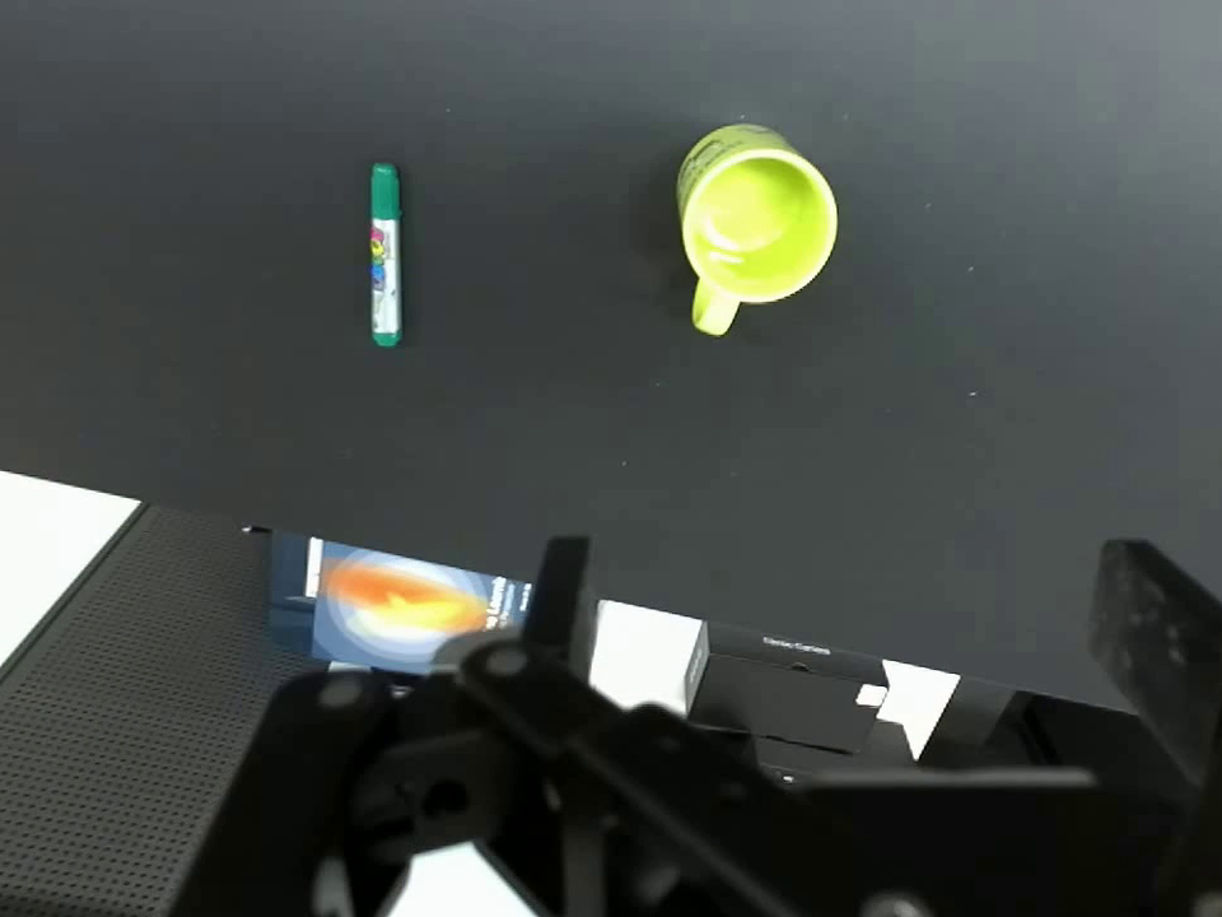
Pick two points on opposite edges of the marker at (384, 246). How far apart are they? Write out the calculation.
Actual size ~ 11.9 cm
Endpoints: (383, 163), (387, 345)
Size in the image = sqrt((387 - 383)**2 + (345 - 163)**2) = 182 px
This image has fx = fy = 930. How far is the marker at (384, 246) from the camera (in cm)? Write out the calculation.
Distance = focal length * actual size / size in the image = 930 * 11.9 / 182 = 60.8 cm
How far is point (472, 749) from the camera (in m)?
0.112
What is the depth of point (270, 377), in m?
0.658
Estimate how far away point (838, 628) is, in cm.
80.1
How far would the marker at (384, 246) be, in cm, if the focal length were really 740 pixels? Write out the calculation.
Distance = focal length * actual size / size in the image = 740 * 11.9 / 182 = 48.4 cm
